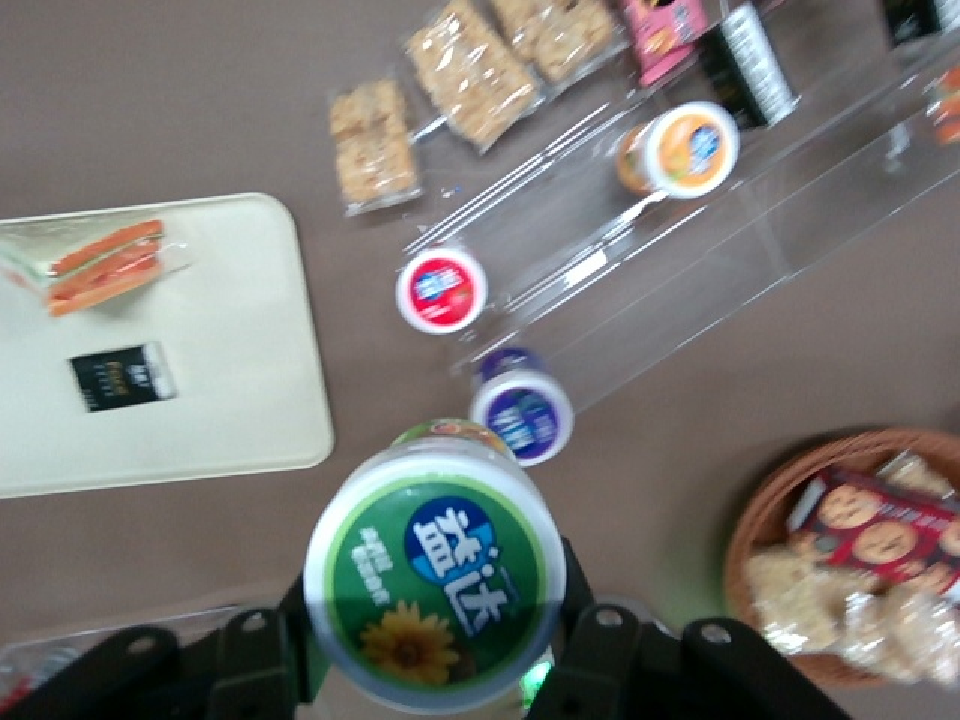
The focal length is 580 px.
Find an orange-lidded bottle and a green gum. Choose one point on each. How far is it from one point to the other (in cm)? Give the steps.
Orange-lidded bottle: pixel (686, 152), depth ≈ 34.9 cm
Green gum: pixel (435, 584), depth ≈ 11.9 cm
Difference in the image plane ≈ 21.7 cm
Depth difference = 34.9 - 11.9 = 23.0 cm
Total distance = √(difference in the image plane² + depth difference²) = √(21.7² + 23.0²) = 31.6 cm
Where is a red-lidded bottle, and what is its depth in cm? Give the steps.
Pixel: (441, 291)
Opposite edges: (396, 290), (486, 290)
Span in pixels = 486 - 396 = 90 px
Actual span ≈ 5.7 cm
Distance from the camera = focal length · actual span / span in pixels = 580 · 5.7 / 90 = 36.7 cm
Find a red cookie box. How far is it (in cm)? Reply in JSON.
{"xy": [878, 530], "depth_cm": 52.7}
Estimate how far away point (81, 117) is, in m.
0.497
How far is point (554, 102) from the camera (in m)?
0.498
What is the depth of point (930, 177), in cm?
52.0
